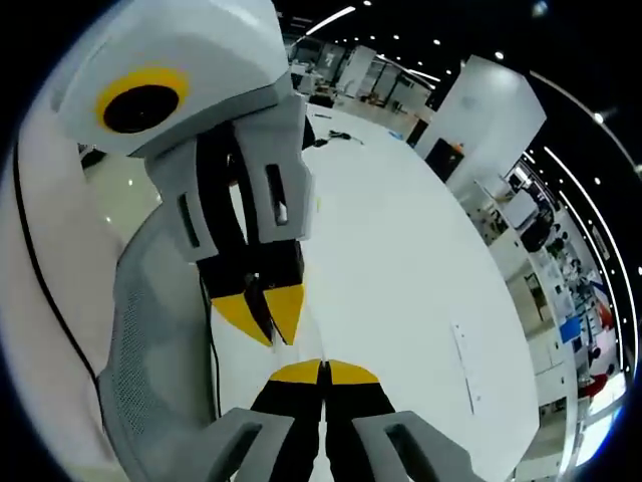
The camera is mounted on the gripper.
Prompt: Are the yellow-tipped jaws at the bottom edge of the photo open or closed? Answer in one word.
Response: Closed

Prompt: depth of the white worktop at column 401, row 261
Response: approx. 56.0 cm

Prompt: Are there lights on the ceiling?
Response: Yes, there are lights on the ceiling.

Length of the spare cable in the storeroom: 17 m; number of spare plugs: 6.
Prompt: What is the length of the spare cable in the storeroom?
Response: The spare cable in the storeroom is 17 m long.

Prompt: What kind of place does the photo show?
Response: It shows a large indoor workspace that looks like an office or lab.

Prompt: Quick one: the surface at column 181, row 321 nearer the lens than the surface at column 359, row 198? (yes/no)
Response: yes

